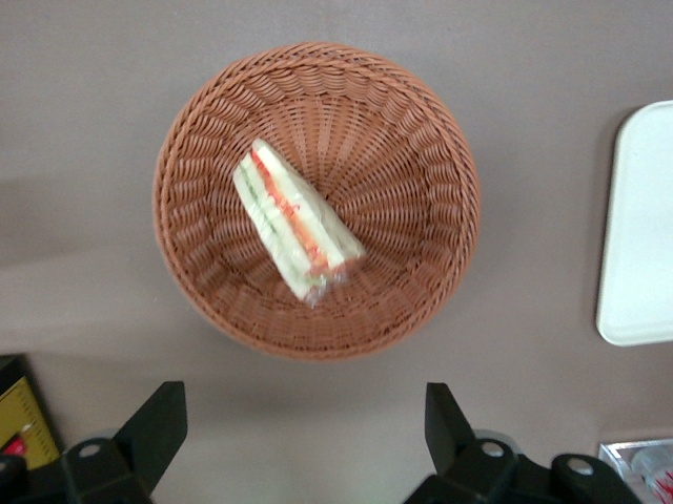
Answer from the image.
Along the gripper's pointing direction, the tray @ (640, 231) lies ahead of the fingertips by 10.8 inches.
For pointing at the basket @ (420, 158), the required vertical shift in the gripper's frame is up.
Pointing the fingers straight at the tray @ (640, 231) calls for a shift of 13.1 inches to the right and 1.4 inches up.
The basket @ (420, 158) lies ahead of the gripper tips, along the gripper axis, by 9.7 inches.
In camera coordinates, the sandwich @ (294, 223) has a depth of 12.7 inches.
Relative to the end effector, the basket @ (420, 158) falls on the right.
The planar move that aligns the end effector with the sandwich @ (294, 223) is 0.9 inches to the left and 2.1 inches up.
